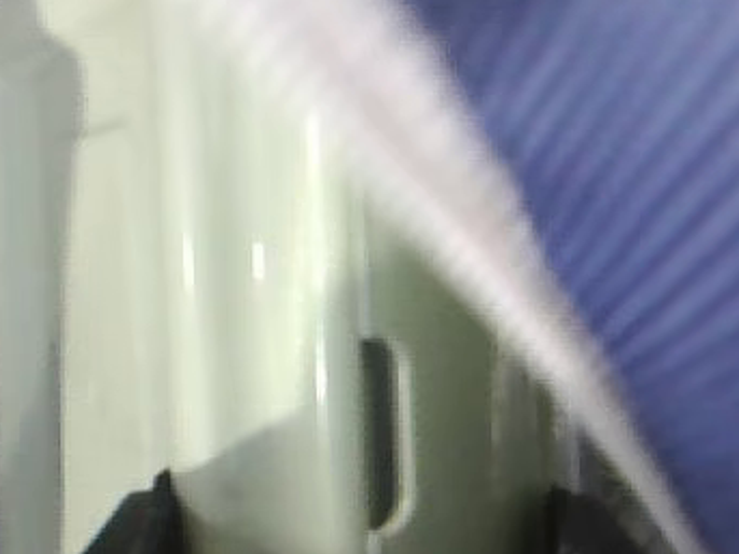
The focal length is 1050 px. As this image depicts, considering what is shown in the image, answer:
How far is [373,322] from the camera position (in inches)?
3.82

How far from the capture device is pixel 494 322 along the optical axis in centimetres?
10.3

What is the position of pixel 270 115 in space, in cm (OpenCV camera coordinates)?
(-1.0, -1.5, 10.2)

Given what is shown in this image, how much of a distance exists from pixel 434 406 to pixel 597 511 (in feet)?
0.075

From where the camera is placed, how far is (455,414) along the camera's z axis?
0.099 m

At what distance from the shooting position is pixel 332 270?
0.097m

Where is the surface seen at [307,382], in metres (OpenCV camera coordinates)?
(-0.006, 0.010, 0.098)

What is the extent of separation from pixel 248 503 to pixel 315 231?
27mm

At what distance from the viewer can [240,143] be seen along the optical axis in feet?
0.341

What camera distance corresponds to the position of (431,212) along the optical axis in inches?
3.92

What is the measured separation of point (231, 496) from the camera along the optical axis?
0.337 feet

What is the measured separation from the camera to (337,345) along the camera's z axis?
9.7 centimetres

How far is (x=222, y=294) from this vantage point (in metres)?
0.105

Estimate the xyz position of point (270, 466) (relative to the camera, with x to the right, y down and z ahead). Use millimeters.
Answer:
(-9, 18, 100)
